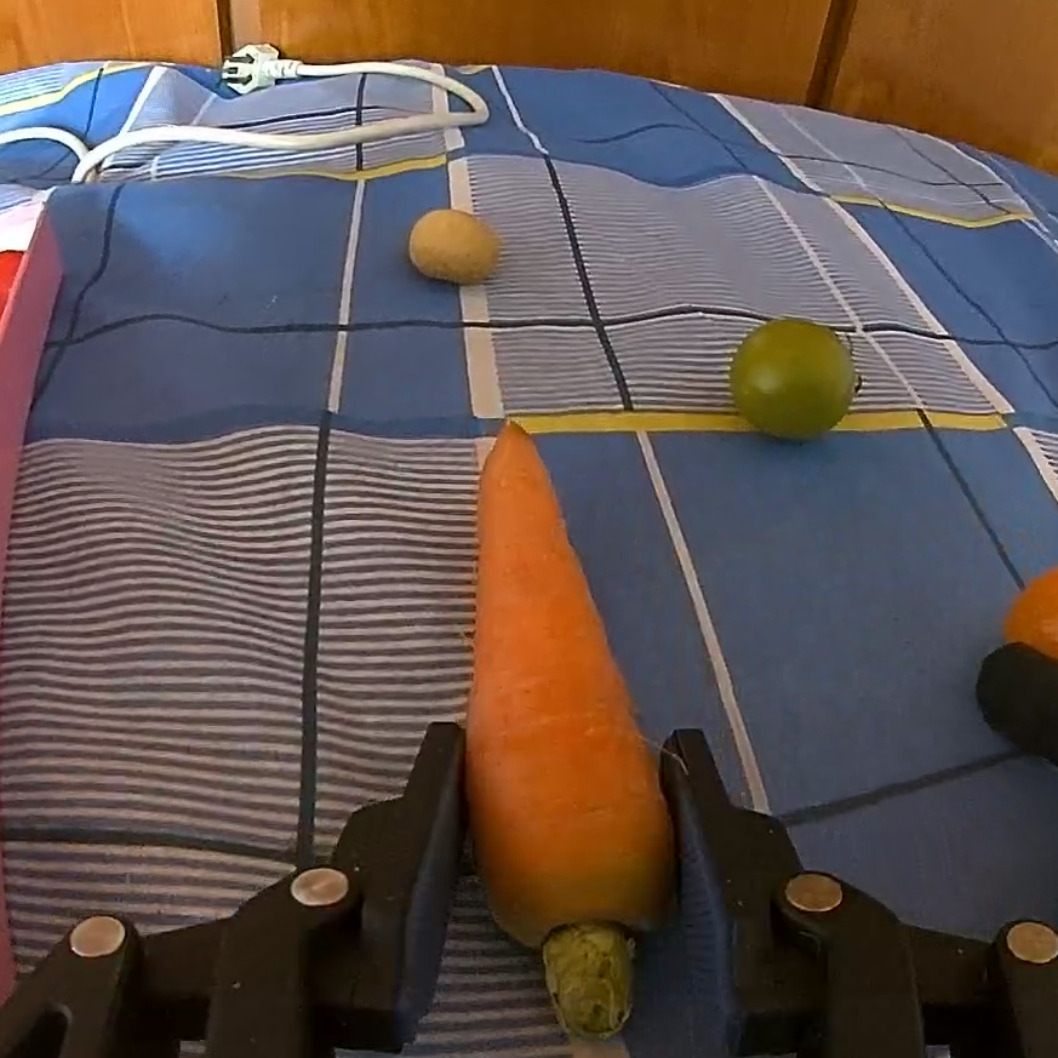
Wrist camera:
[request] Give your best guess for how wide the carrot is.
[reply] I'd say 1.0 in.
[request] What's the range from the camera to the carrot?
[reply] 3.8 in.
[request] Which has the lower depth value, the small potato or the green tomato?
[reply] The closer one is the green tomato.
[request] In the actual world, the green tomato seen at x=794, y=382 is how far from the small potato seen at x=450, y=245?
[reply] They're about 4.4 in apart.
